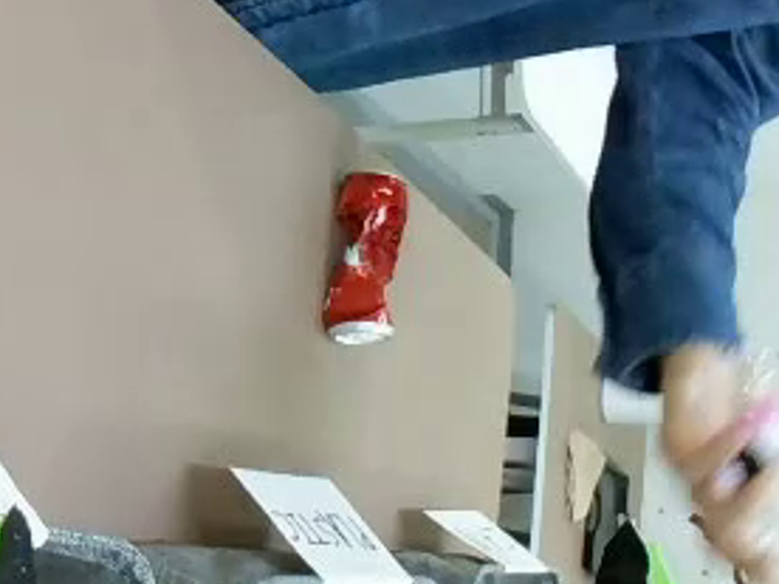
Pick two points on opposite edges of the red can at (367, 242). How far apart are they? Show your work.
Real size: about 13.1 cm
Opposite edges: (356, 342), (376, 173)
Apparent size = sqrt((376 - 356)^2 + (342 - 173)^2) = 170 px
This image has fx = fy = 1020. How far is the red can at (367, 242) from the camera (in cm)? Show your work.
Distance from the camera = focal length * real size / apparent size = 1020 * 13.1 / 170 = 78.6 cm
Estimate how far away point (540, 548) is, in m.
1.916
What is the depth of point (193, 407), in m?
0.633
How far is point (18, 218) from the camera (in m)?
0.508
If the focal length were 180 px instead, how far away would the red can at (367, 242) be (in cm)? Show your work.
Distance from the camera = focal length * real size / apparent size = 180 * 13.1 / 170 = 13.9 cm
